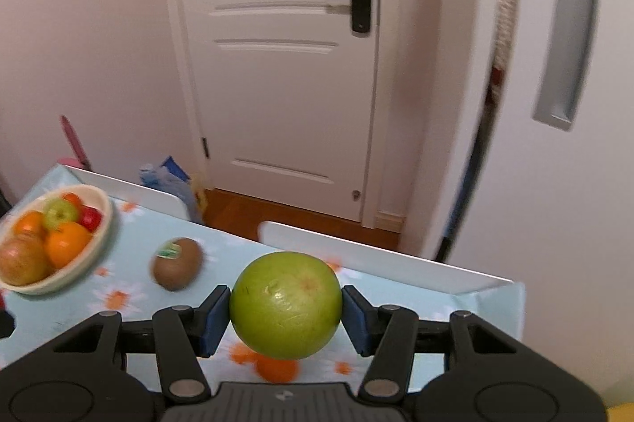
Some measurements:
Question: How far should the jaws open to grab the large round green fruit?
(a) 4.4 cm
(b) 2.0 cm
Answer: (a) 4.4 cm

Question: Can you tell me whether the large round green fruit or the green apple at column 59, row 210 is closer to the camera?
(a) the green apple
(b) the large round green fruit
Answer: (b) the large round green fruit

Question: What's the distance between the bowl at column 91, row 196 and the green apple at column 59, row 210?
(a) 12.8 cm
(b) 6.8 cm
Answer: (b) 6.8 cm

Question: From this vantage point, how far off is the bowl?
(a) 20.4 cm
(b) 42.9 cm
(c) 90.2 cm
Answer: (b) 42.9 cm

